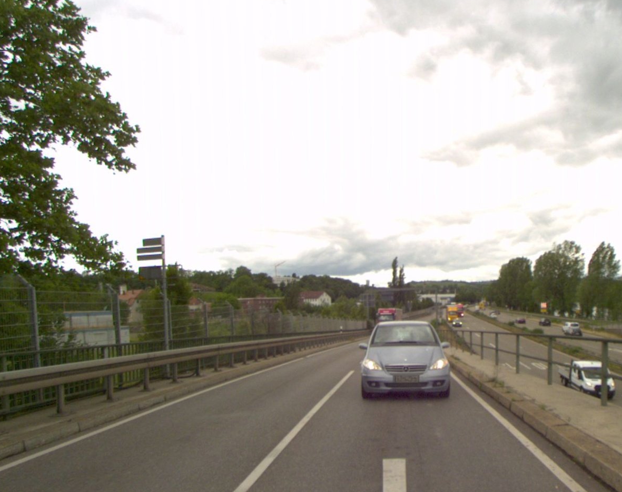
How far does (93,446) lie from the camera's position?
6996 millimetres

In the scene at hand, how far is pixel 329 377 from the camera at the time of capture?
555 inches

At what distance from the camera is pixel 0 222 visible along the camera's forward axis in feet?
44.5

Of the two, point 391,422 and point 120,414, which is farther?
point 120,414

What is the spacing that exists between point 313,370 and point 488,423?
10.2m

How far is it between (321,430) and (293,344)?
16.4 metres

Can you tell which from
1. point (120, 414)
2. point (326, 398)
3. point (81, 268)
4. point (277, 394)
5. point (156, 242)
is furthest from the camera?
point (81, 268)

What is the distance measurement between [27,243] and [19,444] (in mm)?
7408

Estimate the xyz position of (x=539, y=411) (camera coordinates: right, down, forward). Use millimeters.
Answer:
(3680, 2621, 6951)

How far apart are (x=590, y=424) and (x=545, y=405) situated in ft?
5.09

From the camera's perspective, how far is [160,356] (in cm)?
1268

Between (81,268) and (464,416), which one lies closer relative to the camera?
(464,416)

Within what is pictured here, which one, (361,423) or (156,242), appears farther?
(156,242)

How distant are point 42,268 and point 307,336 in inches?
762

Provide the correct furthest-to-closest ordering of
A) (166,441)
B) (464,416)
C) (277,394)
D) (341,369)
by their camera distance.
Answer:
(341,369), (277,394), (464,416), (166,441)

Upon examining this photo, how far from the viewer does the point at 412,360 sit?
920 cm

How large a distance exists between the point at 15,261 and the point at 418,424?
337 inches

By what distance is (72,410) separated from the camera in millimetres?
9190

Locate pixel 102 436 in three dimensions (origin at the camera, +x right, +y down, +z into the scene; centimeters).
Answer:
(-316, 296, 768)

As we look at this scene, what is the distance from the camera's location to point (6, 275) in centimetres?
1078

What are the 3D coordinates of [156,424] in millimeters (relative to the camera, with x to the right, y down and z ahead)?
(-2603, 3081, 8412)

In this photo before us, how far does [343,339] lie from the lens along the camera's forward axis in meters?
41.4

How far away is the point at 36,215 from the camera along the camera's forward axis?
47.9 feet
